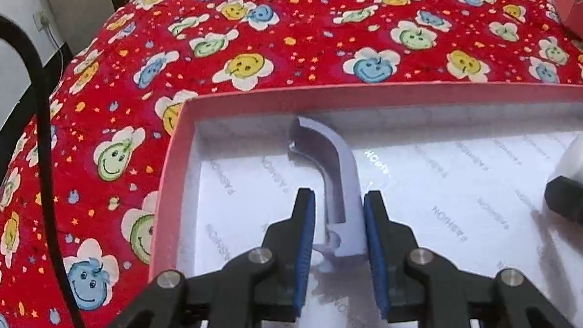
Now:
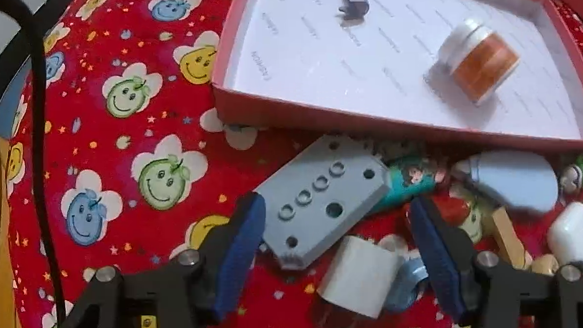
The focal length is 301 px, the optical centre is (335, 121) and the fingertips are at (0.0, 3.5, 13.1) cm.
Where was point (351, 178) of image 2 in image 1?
out of view
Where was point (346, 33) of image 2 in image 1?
[339, 311]
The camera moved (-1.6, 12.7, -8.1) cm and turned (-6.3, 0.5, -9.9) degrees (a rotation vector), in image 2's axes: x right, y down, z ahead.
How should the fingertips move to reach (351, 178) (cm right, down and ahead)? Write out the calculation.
In image 1: out of view, so can't triangulate
Depth by eye ≈ 13.2 cm
Right of the camera = (x - centre x) * depth / focal length = (351 - 335) * 13.2 / 301 = 0.7 cm
Down from the camera = (y - centre y) * depth / focal length = (178 - 121) * 13.2 / 301 = 2.5 cm
Offset = (right, down, depth) - fingertips = (0.7, 2.5, 13.2) - (0.0, 3.5, 13.1) = (0.7, -1.0, 0.1) cm
Between the fingers? yes
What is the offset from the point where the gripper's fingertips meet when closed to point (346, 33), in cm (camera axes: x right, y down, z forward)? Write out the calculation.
In image 1: (339, 311)
Lens distortion: too large to triangulate
Depth by eye ≈ 19.3 cm
Right of the camera ≈ 0.7 cm
Down from the camera ≈ -5.9 cm
Offset = (right, down, depth) - fingertips = (0.7, -5.9, 19.3) - (0.0, 3.5, 13.1) = (0.7, -9.4, 6.2) cm
Between the fingers? no
